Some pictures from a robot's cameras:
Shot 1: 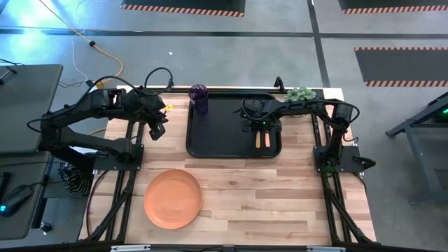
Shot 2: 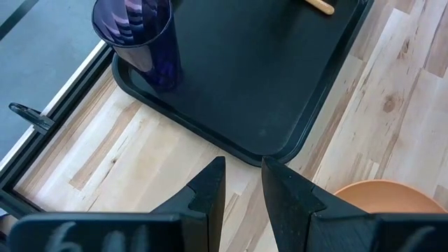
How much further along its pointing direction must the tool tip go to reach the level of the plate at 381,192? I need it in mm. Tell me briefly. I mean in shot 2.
About 198 mm along the axis.
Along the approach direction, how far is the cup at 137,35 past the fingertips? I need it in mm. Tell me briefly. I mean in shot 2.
165 mm ahead.
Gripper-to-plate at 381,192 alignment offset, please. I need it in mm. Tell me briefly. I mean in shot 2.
232 mm right and 159 mm down, then it's aligned.
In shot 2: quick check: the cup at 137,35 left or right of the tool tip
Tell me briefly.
My answer: left.
